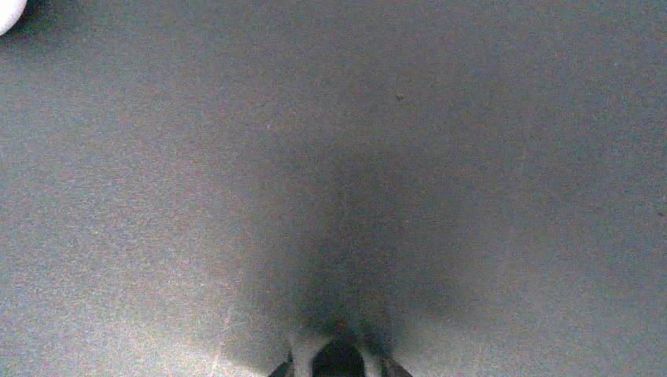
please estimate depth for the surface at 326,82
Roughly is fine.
~4 inches
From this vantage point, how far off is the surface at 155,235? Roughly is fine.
~4 inches
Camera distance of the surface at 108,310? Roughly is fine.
~4 inches
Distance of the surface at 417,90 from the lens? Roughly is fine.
~4 inches
